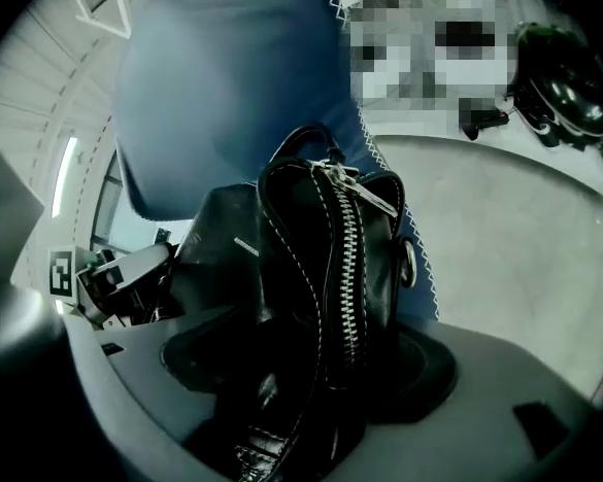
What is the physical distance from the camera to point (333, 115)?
144mm

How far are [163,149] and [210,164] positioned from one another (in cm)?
8.9

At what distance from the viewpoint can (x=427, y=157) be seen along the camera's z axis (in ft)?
1.633

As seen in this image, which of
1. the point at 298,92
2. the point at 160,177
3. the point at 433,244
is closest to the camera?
the point at 298,92

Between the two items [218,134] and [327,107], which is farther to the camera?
[218,134]

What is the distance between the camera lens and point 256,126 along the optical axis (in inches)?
6.22

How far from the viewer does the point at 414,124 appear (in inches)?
16.47

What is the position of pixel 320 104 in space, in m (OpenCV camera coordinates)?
(0.021, -0.146, 0.132)

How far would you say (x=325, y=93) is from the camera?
120mm

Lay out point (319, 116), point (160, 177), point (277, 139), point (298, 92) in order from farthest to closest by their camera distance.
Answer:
point (160, 177) > point (277, 139) > point (319, 116) > point (298, 92)

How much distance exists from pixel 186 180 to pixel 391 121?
71.9 centimetres

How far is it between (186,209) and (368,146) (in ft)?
1.198

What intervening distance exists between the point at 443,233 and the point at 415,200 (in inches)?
6.47

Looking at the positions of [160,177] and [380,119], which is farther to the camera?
[380,119]

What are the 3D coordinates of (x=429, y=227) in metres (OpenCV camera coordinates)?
(0.471, -0.046, 0.482)

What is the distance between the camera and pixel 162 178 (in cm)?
21.8

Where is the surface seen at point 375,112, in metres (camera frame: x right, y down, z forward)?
(0.296, -0.500, 0.469)

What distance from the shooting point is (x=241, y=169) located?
0.218 metres

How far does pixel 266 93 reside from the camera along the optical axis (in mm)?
122

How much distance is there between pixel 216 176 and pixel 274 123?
0.138m

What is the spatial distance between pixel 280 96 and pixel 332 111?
0.193 feet

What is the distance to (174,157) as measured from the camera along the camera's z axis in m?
0.190

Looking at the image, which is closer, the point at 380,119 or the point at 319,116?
the point at 319,116
